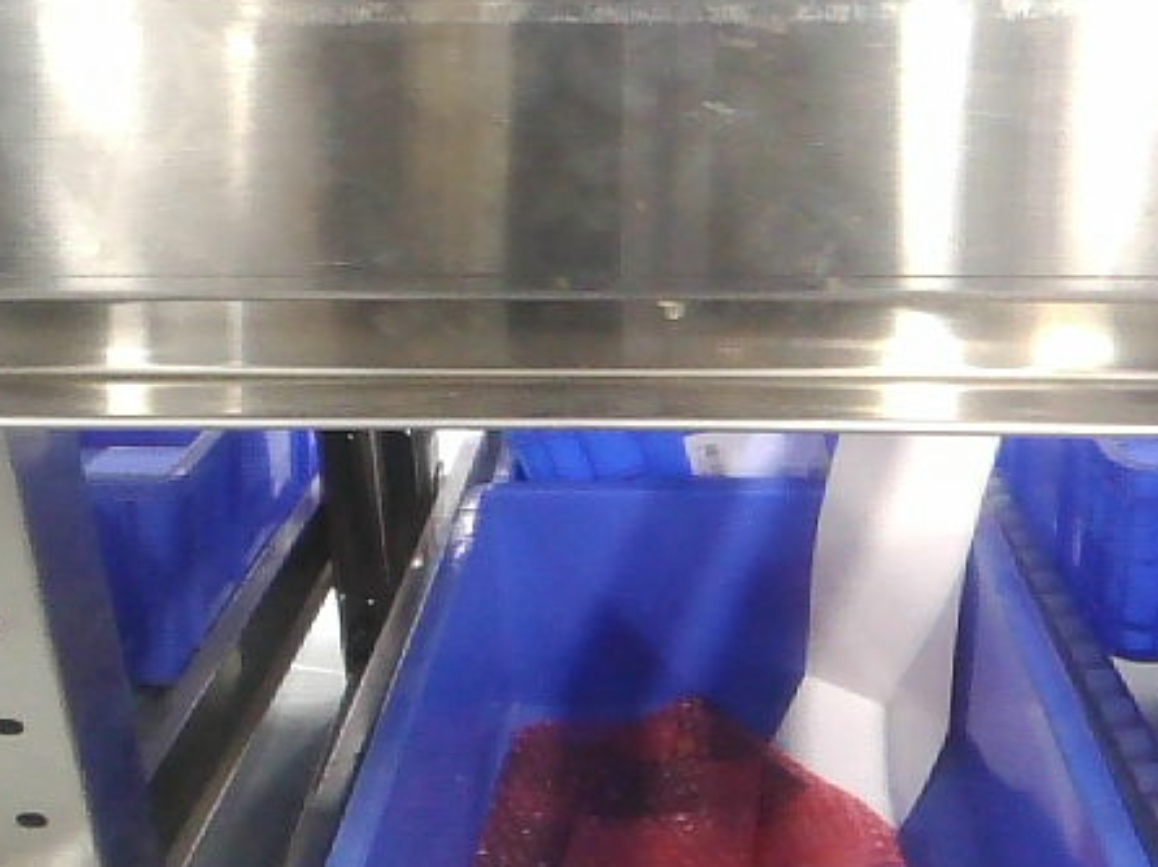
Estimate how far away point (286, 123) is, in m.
0.268
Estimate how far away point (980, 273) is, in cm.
27.0
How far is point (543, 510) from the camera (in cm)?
89.7
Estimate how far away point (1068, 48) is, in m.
0.258
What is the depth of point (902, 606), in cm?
84.7
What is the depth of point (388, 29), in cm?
26.2
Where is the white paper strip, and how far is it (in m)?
(902, 515), 0.842 m
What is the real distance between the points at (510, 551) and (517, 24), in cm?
68.7
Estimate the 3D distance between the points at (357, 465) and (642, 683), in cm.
44.9
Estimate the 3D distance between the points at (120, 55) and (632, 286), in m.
0.117
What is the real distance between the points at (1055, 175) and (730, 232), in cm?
6.8
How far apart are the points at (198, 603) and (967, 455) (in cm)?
57.9
